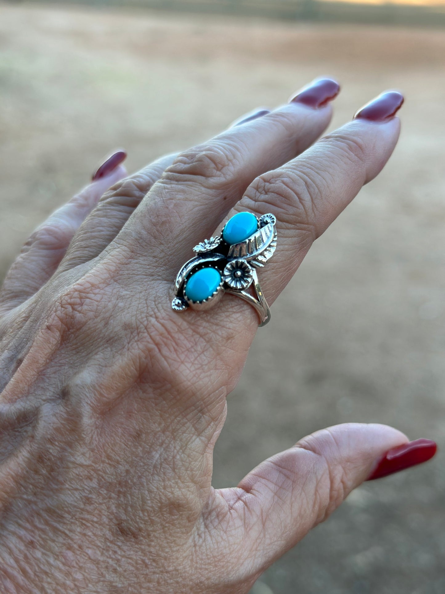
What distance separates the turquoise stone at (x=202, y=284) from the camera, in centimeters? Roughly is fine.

About 16 centimeters.

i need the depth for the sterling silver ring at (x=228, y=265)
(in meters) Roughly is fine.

The sterling silver ring at (x=228, y=265) sits about 0.17 meters away.

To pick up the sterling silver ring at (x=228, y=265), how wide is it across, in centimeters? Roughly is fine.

Maybe 2 centimeters.

